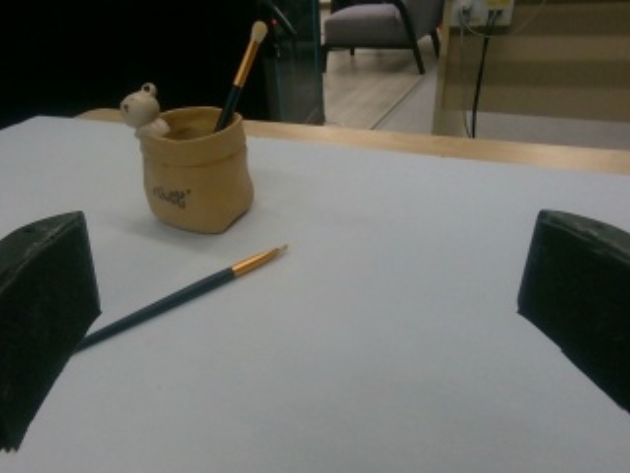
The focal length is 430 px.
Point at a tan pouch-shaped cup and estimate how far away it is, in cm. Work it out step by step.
Position in the image: (197, 180)
Edge pixels: (145, 175), (247, 165)
Size in the image = sqrt((247 - 145)^2 + (175 - 165)^2) = 102 px
Physical size: about 7.6 cm
Distance from the camera = focal length * physical size / size in the image = 430 * 7.6 / 102 = 32.0 cm
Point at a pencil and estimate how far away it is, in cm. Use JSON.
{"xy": [247, 265], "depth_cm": 28.2}
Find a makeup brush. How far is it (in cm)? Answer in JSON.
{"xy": [258, 30], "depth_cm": 31.2}
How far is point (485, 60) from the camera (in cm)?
135.7
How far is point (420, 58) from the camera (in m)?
3.203
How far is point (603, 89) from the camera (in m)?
1.246
